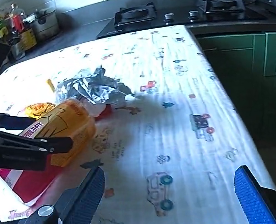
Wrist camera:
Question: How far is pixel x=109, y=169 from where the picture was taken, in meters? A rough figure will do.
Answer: 0.25 meters

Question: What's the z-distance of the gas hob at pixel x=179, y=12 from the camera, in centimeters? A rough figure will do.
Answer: 96 centimeters

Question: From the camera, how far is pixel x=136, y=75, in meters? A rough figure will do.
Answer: 0.43 meters

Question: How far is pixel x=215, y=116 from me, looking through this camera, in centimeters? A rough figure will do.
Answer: 28 centimeters

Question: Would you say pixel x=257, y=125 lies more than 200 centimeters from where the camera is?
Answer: no

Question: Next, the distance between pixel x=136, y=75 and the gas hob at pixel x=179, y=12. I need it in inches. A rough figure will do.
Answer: 28 inches

